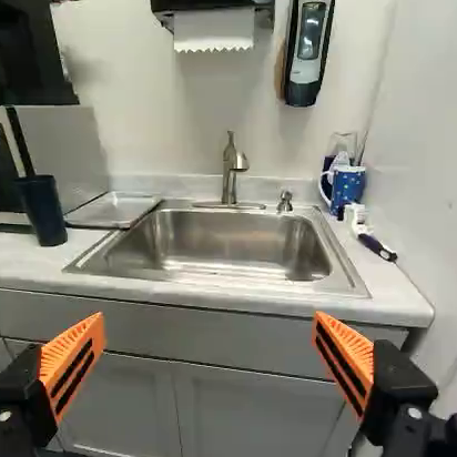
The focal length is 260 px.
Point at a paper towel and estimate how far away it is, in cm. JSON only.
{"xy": [226, 29], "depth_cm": 63.0}
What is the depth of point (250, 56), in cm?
80.6
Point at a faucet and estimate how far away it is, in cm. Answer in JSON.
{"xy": [234, 159], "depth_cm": 83.7}
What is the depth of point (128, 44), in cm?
83.7
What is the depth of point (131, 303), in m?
0.537
